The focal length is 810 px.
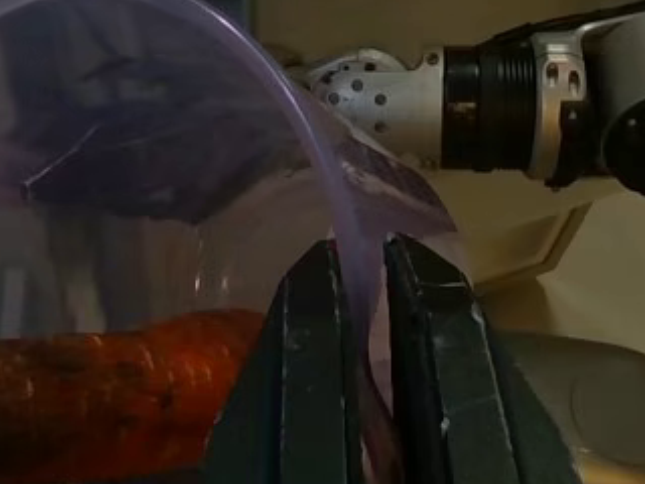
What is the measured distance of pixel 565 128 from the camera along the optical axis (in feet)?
1.10

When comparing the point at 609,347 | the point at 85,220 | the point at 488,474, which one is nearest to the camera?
the point at 488,474

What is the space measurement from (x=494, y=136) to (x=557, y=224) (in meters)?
0.51

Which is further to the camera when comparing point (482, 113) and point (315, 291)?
point (482, 113)

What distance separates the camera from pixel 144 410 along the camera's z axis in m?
0.12

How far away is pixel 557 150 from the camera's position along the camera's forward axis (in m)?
0.34

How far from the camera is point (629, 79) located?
0.32 m

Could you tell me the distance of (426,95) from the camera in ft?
1.14

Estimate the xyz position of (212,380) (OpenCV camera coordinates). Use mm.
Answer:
(-17, 21, 126)

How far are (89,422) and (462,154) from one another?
0.870 feet

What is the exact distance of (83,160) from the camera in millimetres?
157

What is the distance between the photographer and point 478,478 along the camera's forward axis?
2.77 inches

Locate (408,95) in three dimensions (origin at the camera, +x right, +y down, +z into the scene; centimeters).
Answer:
(3.8, -6.4, 35.0)

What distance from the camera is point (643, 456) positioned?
16.11 inches

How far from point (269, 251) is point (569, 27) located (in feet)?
0.77

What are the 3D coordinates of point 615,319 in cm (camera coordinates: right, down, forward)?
(35.0, 9.1, 97.1)

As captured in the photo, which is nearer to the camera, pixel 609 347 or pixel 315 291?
pixel 315 291

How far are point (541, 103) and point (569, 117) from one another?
0.52 inches

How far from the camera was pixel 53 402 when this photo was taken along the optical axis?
4.58 inches

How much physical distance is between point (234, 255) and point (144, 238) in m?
0.02

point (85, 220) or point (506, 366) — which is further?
point (85, 220)

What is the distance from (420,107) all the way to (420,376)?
27.9 cm

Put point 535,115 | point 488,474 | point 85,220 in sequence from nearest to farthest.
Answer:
point 488,474
point 85,220
point 535,115
